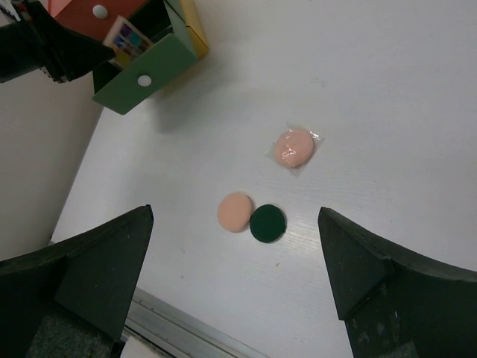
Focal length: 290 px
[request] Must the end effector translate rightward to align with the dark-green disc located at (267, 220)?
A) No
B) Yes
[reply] B) Yes
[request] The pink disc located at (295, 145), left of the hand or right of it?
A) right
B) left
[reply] A) right
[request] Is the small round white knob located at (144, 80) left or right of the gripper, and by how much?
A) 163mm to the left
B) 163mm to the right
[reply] A) 163mm to the left
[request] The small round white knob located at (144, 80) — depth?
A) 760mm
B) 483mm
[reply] B) 483mm
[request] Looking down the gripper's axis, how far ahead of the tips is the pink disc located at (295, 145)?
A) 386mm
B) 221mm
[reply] B) 221mm
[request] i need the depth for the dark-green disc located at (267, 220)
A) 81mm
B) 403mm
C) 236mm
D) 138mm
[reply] B) 403mm
